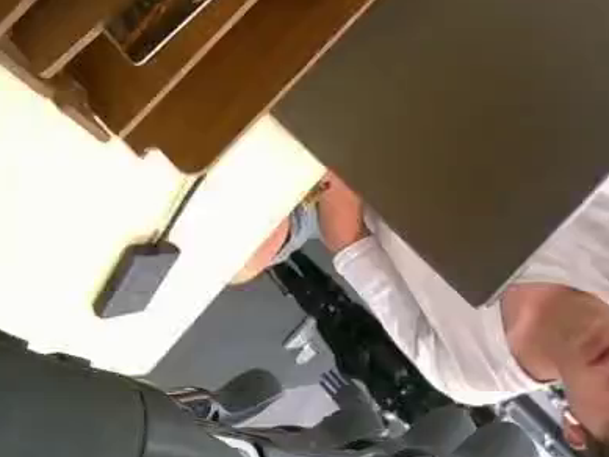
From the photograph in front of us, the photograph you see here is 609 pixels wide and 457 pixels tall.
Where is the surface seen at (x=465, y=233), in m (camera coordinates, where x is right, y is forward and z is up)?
(0.078, 0.322, -0.003)

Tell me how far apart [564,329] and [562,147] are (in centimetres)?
56.3

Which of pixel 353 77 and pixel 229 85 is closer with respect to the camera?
pixel 229 85

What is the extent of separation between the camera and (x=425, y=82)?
36.7 centimetres

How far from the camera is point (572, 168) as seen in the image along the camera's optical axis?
0.306 m

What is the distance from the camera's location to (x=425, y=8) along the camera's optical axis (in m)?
0.386

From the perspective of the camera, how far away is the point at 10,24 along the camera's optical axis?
0.212 meters

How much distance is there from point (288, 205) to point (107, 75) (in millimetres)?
436

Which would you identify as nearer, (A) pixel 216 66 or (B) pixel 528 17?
(A) pixel 216 66

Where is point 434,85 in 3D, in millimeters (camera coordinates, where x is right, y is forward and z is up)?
(71, 364, 77)

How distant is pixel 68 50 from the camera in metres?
0.221

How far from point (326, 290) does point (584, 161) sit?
2.072 meters

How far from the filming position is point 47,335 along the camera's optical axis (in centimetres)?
54.4

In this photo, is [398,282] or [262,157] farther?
[398,282]

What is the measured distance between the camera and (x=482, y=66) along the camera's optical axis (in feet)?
1.157

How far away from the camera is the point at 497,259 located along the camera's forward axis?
309 mm

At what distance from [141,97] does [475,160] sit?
0.551 feet

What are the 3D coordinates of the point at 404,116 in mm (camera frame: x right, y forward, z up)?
(55, 366, 60)

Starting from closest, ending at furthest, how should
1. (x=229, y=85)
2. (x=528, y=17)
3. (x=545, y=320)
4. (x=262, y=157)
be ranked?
(x=229, y=85)
(x=528, y=17)
(x=262, y=157)
(x=545, y=320)

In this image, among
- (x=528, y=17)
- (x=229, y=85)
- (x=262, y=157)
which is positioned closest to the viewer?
(x=229, y=85)

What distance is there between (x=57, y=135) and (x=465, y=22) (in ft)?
0.788

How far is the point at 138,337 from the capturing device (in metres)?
0.648

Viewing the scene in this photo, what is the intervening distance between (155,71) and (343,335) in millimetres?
2037
